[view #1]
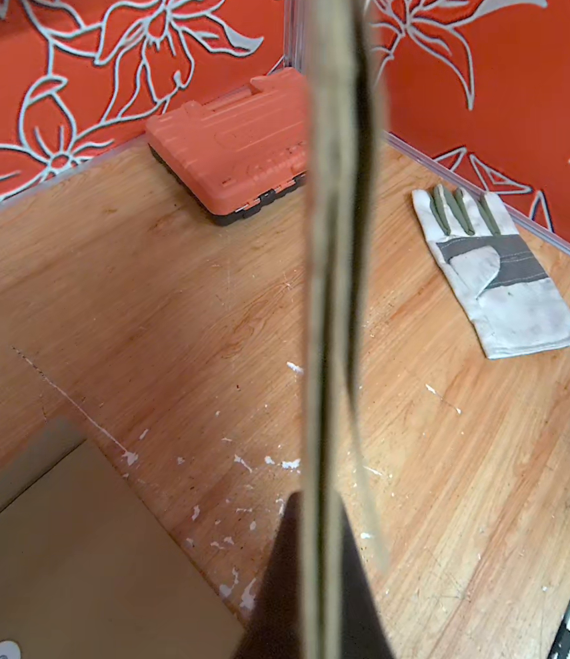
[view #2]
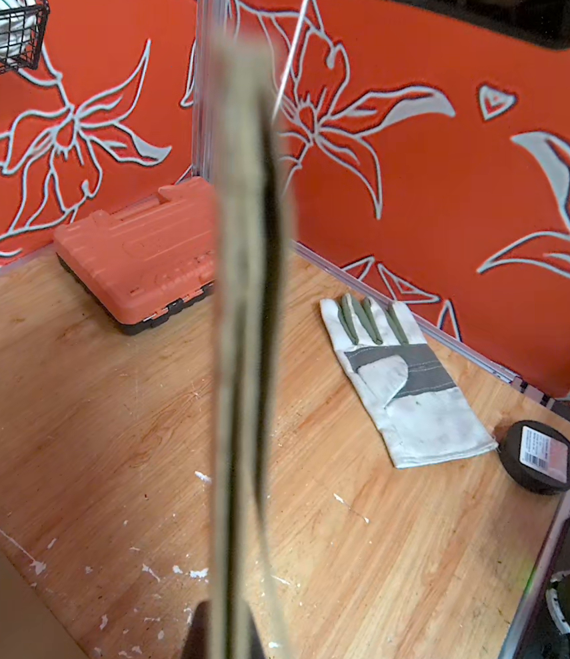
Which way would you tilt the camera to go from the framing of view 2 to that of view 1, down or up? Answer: down
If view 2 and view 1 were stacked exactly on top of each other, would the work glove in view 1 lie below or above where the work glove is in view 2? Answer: above
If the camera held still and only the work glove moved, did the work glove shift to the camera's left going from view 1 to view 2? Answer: yes
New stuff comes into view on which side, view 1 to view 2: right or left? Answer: right
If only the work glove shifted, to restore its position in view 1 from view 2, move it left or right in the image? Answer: right
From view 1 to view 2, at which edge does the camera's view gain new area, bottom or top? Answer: top
